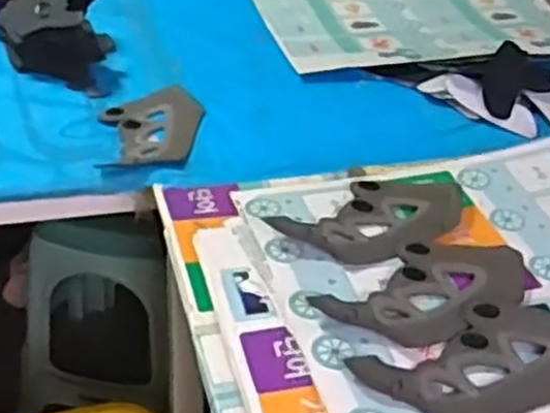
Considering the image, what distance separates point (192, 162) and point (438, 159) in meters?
0.31

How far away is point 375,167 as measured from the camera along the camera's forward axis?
991mm

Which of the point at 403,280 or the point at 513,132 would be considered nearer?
the point at 403,280

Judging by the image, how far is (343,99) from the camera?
3.787 ft

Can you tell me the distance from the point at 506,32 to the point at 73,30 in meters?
0.74

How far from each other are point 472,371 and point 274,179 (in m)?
0.36

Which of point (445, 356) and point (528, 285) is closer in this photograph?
point (445, 356)

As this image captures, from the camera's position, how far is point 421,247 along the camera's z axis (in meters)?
0.83

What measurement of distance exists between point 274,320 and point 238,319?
3.3 centimetres

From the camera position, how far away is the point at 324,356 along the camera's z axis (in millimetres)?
703

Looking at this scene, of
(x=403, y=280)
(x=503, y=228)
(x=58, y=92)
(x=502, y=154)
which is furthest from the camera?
(x=58, y=92)

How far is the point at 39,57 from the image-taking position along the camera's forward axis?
1.14 metres

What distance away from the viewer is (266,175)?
0.98m

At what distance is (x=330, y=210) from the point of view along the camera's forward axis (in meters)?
0.90

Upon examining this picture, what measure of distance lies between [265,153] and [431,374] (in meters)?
0.41

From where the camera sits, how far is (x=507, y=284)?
805 millimetres

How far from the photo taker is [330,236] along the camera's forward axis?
33.36 inches

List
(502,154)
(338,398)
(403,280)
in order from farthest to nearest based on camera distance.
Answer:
(502,154) > (403,280) > (338,398)

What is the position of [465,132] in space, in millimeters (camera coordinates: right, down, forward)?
(260, -101, 1089)

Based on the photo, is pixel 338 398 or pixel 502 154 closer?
pixel 338 398

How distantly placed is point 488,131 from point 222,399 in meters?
0.59

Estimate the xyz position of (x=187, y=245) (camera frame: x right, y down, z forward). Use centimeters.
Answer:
(-8.9, 3.9, 83.9)

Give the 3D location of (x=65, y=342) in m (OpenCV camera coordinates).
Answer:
(-0.467, 0.303, 1.862)
